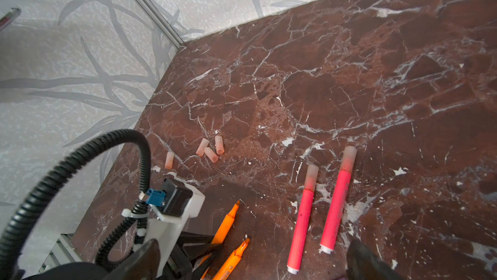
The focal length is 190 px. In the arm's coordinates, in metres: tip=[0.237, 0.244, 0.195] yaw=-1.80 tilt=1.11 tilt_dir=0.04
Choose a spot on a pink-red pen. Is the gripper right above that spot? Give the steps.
Pink-red pen: at (328, 239)
Going straight down, the gripper lands at: (321, 261)
Error right in the picture ≈ 0.015 m
Error up in the picture ≈ 0.020 m
Picture right, in the arm's axes = (cos(yaw), sin(yaw)) = (cos(-1.80), sin(-1.80)) = (-0.227, -0.974)
Picture up, in the arm's axes = (-sin(yaw), cos(yaw)) = (0.974, -0.227)
Move = error right * picture right + error up * picture up = 0.015 * (-0.227, -0.974) + 0.020 * (0.974, -0.227) = (0.016, -0.019) m
Target = tip + move = (0.237, 0.244) + (0.016, -0.019) = (0.253, 0.225) m
Length of the move = sqrt(0.016^2 + (-0.019)^2) = 0.025 m
Lined up (within 0.02 m)? 0.025 >= 0.02, so no
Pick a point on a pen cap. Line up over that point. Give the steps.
Pen cap: at (349, 154)
Going straight down, the gripper lands at: (321, 261)
Error right in the picture ≈ 0.064 m
Error up in the picture ≈ 0.118 m
Picture right, in the arm's axes = (cos(yaw), sin(yaw)) = (cos(-1.80), sin(-1.80)) = (-0.227, -0.974)
Picture up, in the arm's axes = (-sin(yaw), cos(yaw)) = (0.974, -0.227)
Move = error right * picture right + error up * picture up = 0.064 * (-0.227, -0.974) + 0.118 * (0.974, -0.227) = (0.100, -0.089) m
Target = tip + move = (0.237, 0.244) + (0.100, -0.089) = (0.337, 0.155) m
Length of the move = sqrt(0.100^2 + (-0.089)^2) = 0.134 m
Lined up before moving (within 0.02 m)? 0.134 >= 0.02, so no
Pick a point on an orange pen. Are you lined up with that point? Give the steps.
Orange pen: at (225, 275)
Going straight down, the gripper lands at: (321, 261)
Error right in the picture ≈ -0.134 m
Error up in the picture ≈ -0.013 m
Picture right, in the arm's axes = (cos(yaw), sin(yaw)) = (cos(-1.80), sin(-1.80)) = (-0.227, -0.974)
Picture up, in the arm's axes = (-sin(yaw), cos(yaw)) = (0.974, -0.227)
Move = error right * picture right + error up * picture up = -0.134 * (-0.227, -0.974) + (-0.013) * (0.974, -0.227) = (0.018, 0.133) m
Target = tip + move = (0.237, 0.244) + (0.018, 0.133) = (0.255, 0.377) m
Length of the move = sqrt(0.018^2 + 0.133^2) = 0.134 m
Lined up (within 0.02 m)? 0.134 >= 0.02, so no
